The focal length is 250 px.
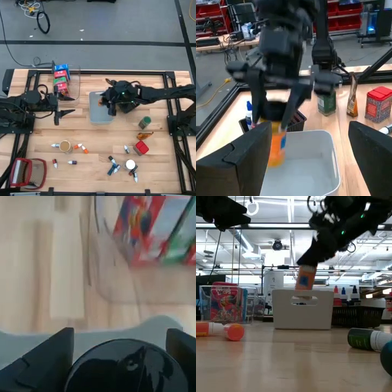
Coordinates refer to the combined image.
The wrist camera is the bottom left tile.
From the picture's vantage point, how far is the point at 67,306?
0.31 m

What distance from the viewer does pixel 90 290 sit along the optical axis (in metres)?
0.33

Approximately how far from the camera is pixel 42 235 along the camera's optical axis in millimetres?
374

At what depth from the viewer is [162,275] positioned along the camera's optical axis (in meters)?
0.37

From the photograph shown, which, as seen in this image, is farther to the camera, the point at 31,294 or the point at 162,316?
the point at 31,294

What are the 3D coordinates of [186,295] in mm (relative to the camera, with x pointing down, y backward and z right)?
(2, -350, 126)

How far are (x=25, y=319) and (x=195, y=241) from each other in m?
0.26

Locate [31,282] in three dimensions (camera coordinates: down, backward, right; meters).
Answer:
(-0.015, -0.319, -0.085)

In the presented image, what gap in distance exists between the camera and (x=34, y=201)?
0.42 metres

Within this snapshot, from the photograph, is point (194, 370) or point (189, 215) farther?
point (189, 215)

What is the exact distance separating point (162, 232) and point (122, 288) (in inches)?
3.52

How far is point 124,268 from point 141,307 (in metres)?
0.07

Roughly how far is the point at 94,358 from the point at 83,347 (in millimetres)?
167

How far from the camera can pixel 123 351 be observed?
0.08 meters

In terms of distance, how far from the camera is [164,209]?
285 mm

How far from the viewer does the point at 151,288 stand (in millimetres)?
348
